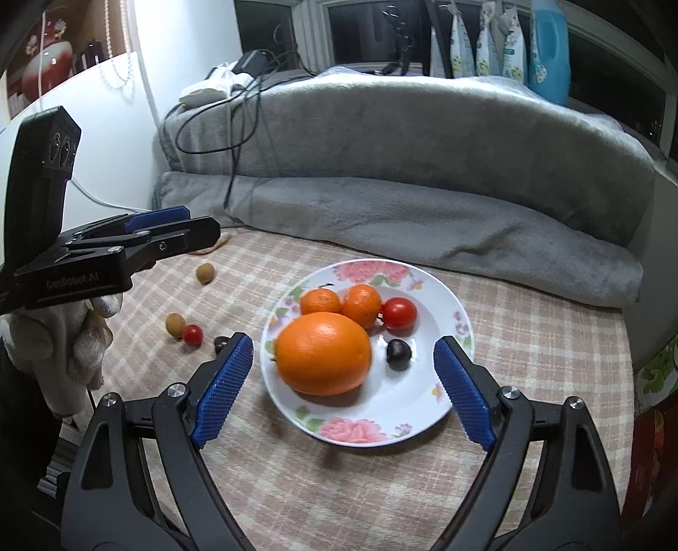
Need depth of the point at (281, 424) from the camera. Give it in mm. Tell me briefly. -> Roughly 187 mm from the viewpoint.
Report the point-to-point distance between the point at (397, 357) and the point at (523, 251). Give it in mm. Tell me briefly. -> Best guess: 184 mm.
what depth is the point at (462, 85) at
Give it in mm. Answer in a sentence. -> I'd say 201 mm.
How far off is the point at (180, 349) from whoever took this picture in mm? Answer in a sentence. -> That's 247 mm.
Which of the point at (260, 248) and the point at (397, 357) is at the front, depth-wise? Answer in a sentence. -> The point at (397, 357) is nearer.
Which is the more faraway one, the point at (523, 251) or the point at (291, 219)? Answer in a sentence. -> The point at (291, 219) is farther.
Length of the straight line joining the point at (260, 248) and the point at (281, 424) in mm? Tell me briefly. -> Straight line: 241 mm.
